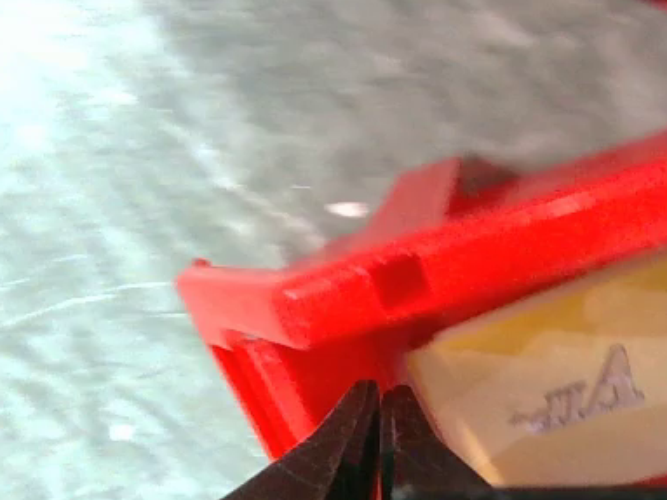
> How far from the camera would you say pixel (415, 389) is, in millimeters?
153
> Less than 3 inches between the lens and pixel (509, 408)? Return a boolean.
False
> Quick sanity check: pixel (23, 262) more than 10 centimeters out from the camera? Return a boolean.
True
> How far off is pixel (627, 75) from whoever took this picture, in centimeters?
14.9
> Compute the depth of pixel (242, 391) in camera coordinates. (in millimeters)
148
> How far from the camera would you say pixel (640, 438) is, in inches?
5.5
